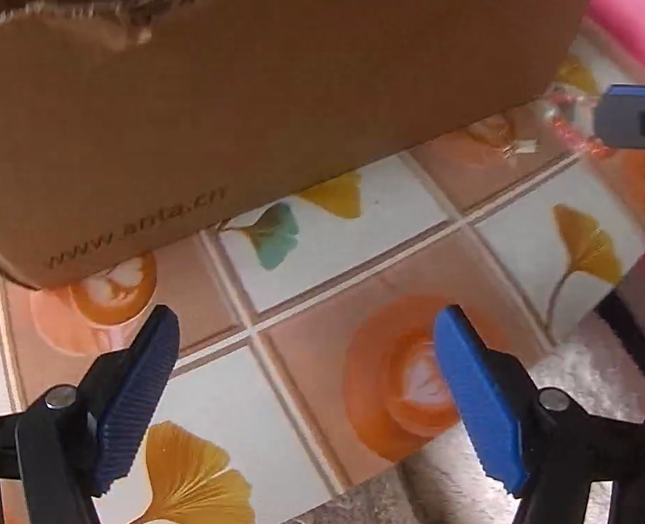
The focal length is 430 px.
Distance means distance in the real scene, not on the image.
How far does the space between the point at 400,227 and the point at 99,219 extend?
0.12 meters

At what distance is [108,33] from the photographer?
0.08 metres

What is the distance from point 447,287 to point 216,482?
0.375 feet

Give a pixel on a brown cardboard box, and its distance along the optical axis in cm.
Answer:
(232,88), 11.3 cm

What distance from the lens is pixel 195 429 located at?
13.8 cm

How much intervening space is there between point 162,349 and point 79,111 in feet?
0.21

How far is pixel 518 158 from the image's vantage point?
0.20 metres

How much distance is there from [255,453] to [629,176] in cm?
24.2

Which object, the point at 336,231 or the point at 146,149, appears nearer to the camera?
the point at 146,149

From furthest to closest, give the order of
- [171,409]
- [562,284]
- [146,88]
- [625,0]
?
[625,0]
[562,284]
[171,409]
[146,88]

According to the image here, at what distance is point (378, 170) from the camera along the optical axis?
19.0 centimetres

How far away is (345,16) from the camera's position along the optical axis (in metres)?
0.11

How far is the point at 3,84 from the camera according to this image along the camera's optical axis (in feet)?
0.24

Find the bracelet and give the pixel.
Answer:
(568, 129)

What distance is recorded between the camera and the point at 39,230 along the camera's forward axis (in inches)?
4.77

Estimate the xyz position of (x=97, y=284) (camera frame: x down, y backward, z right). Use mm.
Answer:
(12, -159, -92)

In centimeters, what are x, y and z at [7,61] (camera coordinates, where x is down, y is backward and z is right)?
(-4.2, -6.8, -7.0)

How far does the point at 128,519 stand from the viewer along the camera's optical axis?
0.12 meters

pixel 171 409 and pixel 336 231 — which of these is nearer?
pixel 171 409
